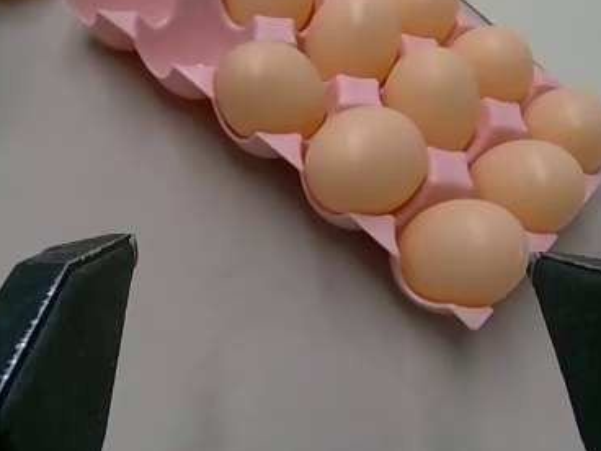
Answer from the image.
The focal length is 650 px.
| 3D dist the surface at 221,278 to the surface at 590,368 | 16.5 cm |
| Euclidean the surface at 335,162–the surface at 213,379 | 8.4 cm |
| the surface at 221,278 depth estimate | 23.7 cm |
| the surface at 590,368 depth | 8.6 cm |
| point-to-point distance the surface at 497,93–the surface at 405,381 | 13.1 cm |
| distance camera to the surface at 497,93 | 27.8 cm |
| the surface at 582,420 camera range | 8.8 cm |
